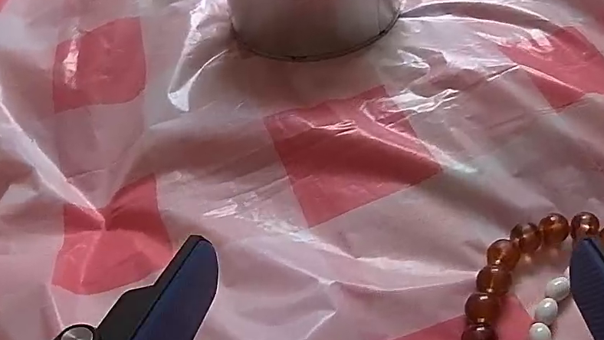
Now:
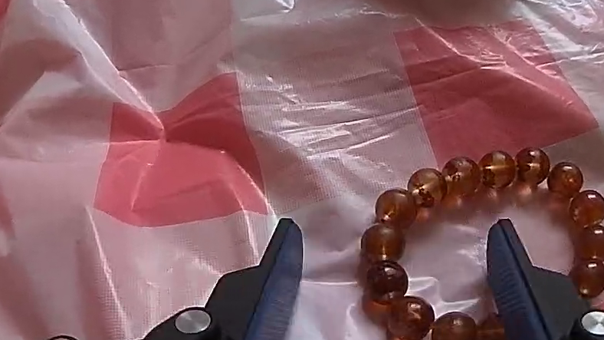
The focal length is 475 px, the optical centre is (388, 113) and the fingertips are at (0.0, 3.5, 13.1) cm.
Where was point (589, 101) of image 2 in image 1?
[435, 149]
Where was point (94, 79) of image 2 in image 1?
[47, 187]
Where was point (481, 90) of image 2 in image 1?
[339, 154]
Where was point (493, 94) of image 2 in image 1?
[349, 156]
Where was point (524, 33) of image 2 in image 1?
[378, 98]
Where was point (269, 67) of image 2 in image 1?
[173, 162]
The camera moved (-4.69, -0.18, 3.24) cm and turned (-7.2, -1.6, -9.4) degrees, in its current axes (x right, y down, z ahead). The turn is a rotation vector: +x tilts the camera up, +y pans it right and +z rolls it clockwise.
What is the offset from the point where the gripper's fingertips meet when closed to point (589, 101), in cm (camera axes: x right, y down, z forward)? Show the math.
In image 1: (435, 149)
Lens distortion: too large to triangulate
Depth by eye: about 15.6 cm
Right of the camera: about 7.1 cm
Down from the camera: about -0.4 cm
Offset = (right, down, depth) - fingertips = (7.1, -0.4, 15.6) - (0.0, 3.5, 13.1) = (7.1, -3.9, 2.5) cm
Between the fingers? no
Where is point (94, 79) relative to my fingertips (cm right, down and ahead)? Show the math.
In image 1: (47, 187)
Lens distortion: too large to triangulate
Depth by eye: about 15.0 cm
Right of the camera: about -10.8 cm
Down from the camera: about -1.2 cm
Offset = (right, down, depth) - fingertips = (-10.8, -1.2, 15.0) - (0.0, 3.5, 13.1) = (-10.8, -4.7, 1.9) cm
Between the fingers? no
